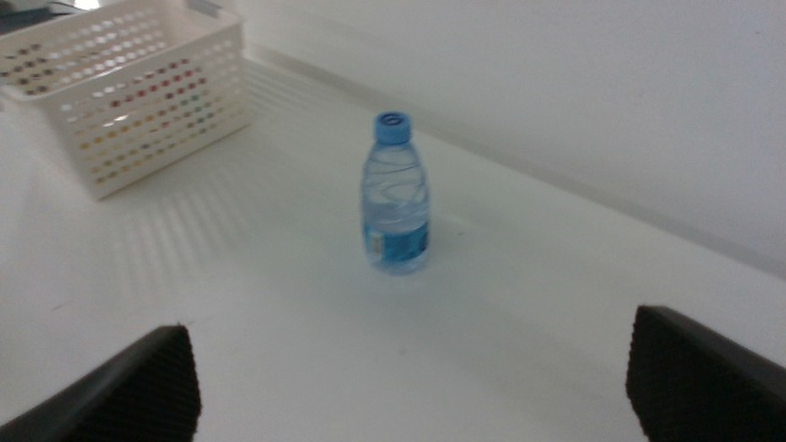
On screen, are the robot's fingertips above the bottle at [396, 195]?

No.

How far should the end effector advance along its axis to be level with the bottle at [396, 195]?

Still 38.4 cm.

